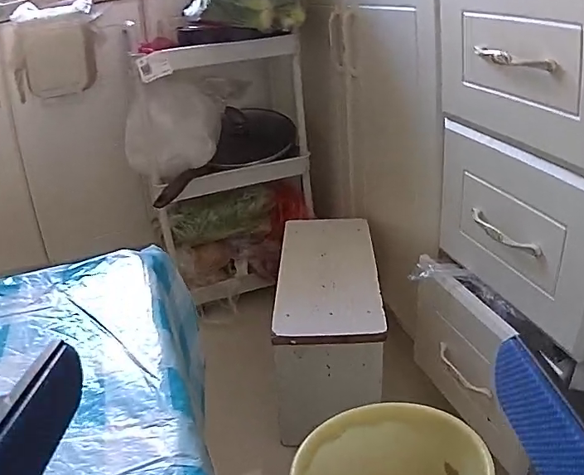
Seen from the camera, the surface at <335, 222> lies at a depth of 40.7 in.
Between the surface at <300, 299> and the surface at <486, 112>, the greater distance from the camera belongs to the surface at <300, 299>.
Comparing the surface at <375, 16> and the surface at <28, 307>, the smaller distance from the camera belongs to the surface at <28, 307>.
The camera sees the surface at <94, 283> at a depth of 21.4 in.
